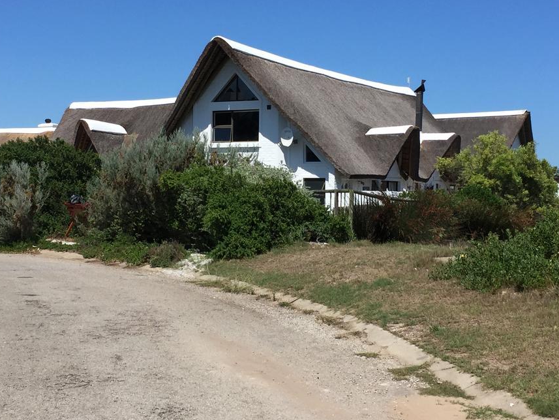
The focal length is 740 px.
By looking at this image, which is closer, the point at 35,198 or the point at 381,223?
the point at 381,223

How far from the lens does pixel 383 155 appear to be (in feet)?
95.1

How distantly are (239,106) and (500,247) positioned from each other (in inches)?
705

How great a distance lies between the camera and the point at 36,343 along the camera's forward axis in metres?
10.1

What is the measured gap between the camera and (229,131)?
3027 centimetres

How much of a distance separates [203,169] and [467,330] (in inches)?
489

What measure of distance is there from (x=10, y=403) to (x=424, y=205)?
14.7 meters

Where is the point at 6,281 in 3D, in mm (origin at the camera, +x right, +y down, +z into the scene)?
(-5952, 1552, 16231)

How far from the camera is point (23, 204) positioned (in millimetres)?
23864

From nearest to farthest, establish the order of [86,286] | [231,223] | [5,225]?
[86,286], [231,223], [5,225]

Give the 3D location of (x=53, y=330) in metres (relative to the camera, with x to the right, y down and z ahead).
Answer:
(-3.32, 1.78, 10.97)

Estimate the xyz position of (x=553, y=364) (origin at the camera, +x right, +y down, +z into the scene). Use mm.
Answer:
(3022, 1704, 8276)

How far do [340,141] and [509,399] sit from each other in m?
20.6

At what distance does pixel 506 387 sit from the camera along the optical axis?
26.4ft

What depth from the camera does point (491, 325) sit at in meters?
10.2

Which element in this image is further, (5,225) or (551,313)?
(5,225)

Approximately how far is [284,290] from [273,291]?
26 centimetres

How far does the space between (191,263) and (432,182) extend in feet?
63.2

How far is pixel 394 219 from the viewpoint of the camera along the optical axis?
20.3m

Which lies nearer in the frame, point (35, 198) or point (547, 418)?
point (547, 418)

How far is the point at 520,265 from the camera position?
39.7 ft

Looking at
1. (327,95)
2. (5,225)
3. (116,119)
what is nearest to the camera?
(5,225)

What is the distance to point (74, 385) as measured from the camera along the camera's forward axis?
8044 millimetres
